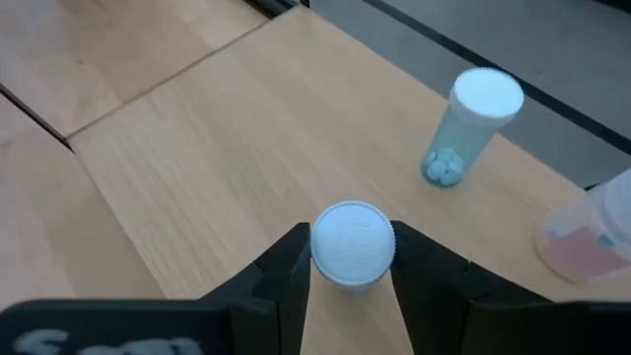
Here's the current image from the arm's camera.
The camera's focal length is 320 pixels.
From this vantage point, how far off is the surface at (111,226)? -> 21.9cm
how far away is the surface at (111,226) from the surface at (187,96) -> 10.4cm
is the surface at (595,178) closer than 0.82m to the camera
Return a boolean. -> False
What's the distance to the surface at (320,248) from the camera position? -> 9.8cm
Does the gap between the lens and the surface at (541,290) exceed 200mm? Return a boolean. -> False
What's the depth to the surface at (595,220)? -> 12.2cm
